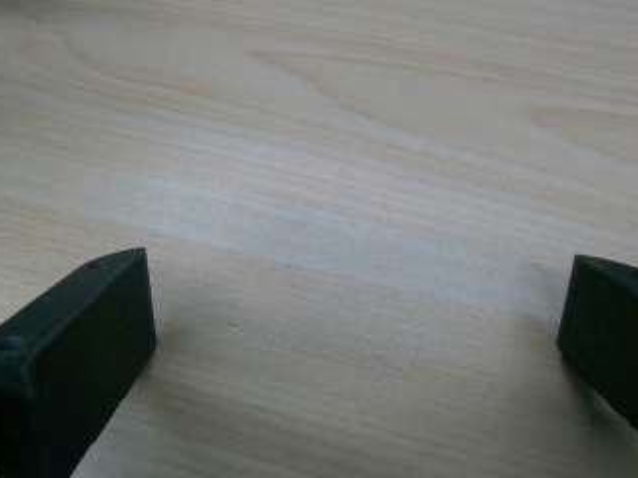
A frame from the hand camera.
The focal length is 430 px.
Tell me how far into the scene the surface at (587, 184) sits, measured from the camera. Depth: 0.087 m.
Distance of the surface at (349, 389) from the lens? I'd estimate 0.068 m.
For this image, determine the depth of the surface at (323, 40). 0.107 m from the camera.
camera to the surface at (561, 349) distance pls The depth is 0.070 m.
